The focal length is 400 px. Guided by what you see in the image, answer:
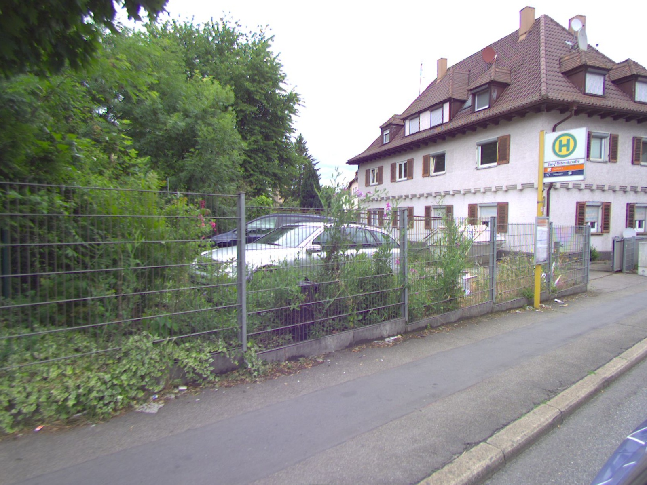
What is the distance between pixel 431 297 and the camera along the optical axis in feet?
20.8

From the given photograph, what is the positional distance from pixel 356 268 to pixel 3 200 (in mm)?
3745

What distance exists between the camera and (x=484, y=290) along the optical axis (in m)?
7.69

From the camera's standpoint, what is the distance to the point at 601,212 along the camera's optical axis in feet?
58.9

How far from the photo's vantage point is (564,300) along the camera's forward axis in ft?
28.3

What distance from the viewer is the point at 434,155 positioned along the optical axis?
2319 cm

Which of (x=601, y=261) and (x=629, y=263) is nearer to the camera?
(x=629, y=263)

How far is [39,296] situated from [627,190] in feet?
72.2

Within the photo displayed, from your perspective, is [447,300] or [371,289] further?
[447,300]

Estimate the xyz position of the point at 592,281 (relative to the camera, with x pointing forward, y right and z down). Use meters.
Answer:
(12.15, 8.06, 1.13)

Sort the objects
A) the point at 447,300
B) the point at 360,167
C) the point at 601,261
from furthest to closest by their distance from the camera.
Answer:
the point at 360,167 > the point at 601,261 > the point at 447,300

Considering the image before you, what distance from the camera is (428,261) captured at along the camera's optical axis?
19.3 ft

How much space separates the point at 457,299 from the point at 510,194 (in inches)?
533

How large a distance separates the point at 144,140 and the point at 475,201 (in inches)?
605

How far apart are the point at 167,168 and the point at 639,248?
17.9 m

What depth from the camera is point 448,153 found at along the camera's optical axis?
2179 centimetres

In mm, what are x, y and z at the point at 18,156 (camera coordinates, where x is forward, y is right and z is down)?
(3462, -2668, -726)

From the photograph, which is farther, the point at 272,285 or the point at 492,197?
the point at 492,197

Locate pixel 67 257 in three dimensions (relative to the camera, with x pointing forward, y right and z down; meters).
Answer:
(4.11, -2.64, 0.15)

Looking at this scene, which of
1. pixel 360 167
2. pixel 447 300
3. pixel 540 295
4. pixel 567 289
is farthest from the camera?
pixel 360 167

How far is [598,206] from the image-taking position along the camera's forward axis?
17.9 meters

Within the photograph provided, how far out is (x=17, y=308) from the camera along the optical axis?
3890mm

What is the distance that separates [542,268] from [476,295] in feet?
9.68
